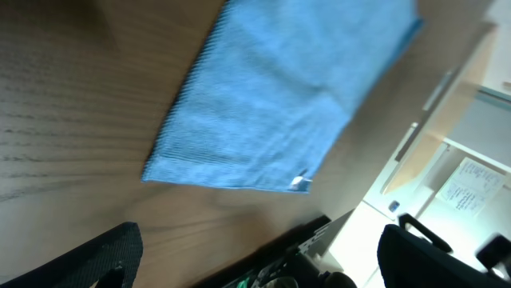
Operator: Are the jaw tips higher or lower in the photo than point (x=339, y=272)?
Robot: higher
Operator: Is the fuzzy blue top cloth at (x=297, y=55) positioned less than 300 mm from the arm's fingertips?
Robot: yes
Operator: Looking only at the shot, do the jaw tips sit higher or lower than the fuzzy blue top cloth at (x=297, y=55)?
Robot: lower
